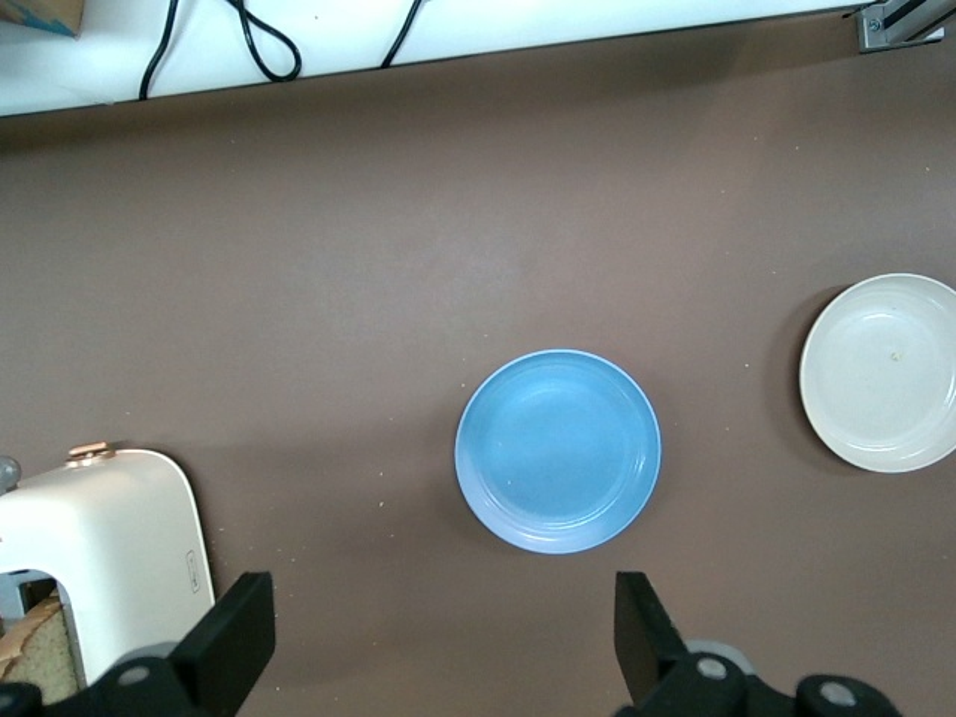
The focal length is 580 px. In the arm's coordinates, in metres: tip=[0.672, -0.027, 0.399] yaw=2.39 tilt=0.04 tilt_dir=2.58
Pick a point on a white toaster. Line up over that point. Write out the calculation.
White toaster: at (105, 523)
Where the gripper would land: (458, 395)
Error right in the picture: about -0.259 m
Error up in the picture: about -0.071 m
Picture right, in the arm's axes = (cos(yaw), sin(yaw)) = (cos(2.39), sin(2.39)) = (-0.731, 0.683)
Picture up, in the arm's axes = (-sin(yaw), cos(yaw)) = (-0.683, -0.731)
Move = error right * picture right + error up * picture up = -0.259 * (-0.731, 0.683) + (-0.071) * (-0.683, -0.731) = (0.238, -0.125) m
New position = tip + move = (0.672, -0.027) + (0.238, -0.125) = (0.910, -0.152) m
Distance to move = sqrt(0.238^2 + (-0.125)^2) = 0.269 m
Lined up already (within 0.02 m)? 0.269 >= 0.02, so no
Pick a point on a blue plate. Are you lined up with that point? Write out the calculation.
Blue plate: at (559, 433)
Where the gripper would land: (458, 395)
Error right in the picture: about 0.098 m
Error up in the picture: about -0.039 m
Picture right, in the arm's axes = (cos(yaw), sin(yaw)) = (cos(2.39), sin(2.39)) = (-0.731, 0.683)
Picture up, in the arm's axes = (-sin(yaw), cos(yaw)) = (-0.683, -0.731)
Move = error right * picture right + error up * picture up = 0.098 * (-0.731, 0.683) + (-0.039) * (-0.683, -0.731) = (-0.045, 0.095) m
New position = tip + move = (0.672, -0.027) + (-0.045, 0.095) = (0.627, 0.068) m
Distance to move = sqrt((-0.045)^2 + 0.095^2) = 0.105 m
Lined up (within 0.02 m)? 0.105 >= 0.02, so no
